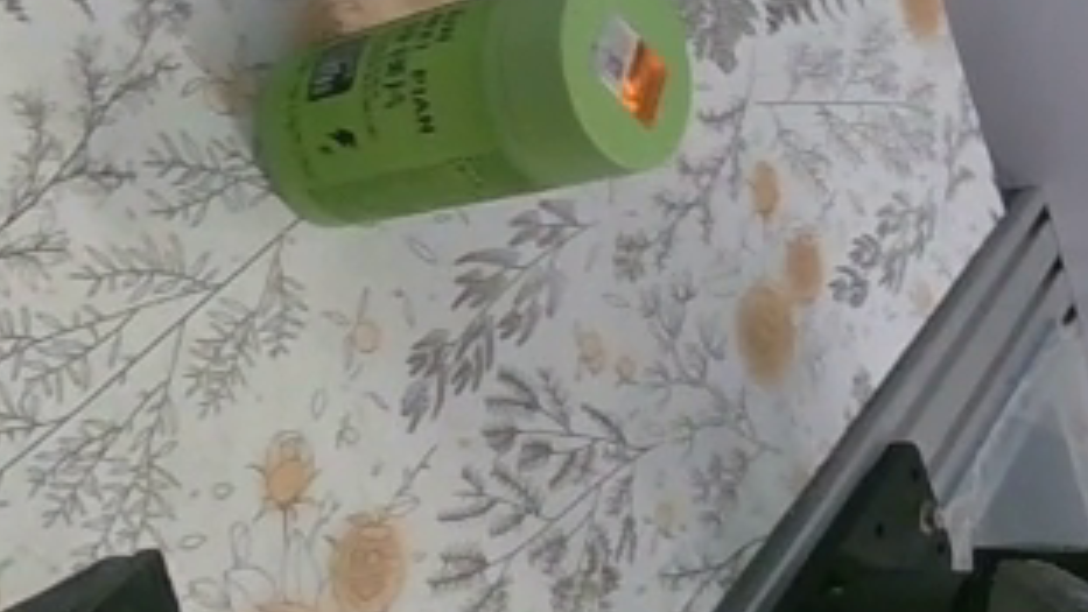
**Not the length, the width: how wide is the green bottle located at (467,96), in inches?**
1.8

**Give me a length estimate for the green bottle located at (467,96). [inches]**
4.6

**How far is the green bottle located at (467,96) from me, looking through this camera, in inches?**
13.7

